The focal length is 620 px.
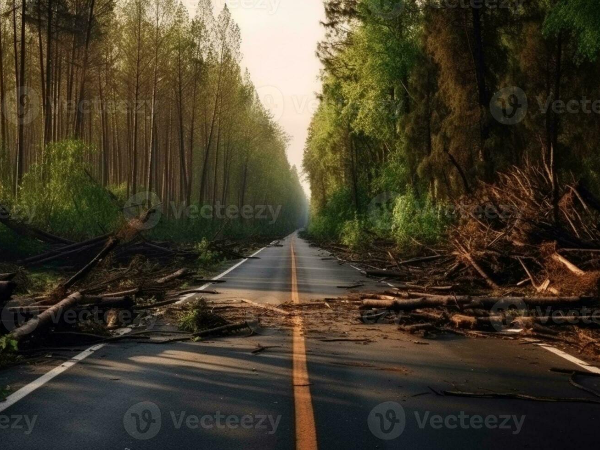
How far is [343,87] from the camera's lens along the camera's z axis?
43190mm

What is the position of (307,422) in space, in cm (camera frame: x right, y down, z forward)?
(6, 164, 515)

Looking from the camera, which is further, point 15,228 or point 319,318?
point 15,228

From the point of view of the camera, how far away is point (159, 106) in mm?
52940

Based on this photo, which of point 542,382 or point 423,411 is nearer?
point 423,411

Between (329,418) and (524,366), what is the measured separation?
3.29 m

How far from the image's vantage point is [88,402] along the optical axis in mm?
5761

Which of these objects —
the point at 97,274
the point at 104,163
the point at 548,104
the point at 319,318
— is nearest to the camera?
the point at 319,318

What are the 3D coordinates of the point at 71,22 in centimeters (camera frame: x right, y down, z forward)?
(-1104, -981, 2989)

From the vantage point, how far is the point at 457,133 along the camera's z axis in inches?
978

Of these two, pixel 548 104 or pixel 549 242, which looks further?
pixel 548 104

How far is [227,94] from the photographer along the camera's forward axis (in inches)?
2208

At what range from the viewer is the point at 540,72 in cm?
3364

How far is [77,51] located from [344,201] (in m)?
27.6

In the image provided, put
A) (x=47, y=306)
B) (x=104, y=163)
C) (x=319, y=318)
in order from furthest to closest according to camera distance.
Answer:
(x=104, y=163) > (x=319, y=318) > (x=47, y=306)

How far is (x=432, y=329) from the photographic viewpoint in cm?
1005

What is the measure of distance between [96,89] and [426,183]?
29039 millimetres

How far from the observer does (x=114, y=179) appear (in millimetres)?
54208

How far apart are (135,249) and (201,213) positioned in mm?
27661

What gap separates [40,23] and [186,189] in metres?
24.2

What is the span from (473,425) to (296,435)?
1518 millimetres

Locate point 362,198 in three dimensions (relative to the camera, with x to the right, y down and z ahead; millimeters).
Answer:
(5500, -2326, 54685)

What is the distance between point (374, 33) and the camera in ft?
122
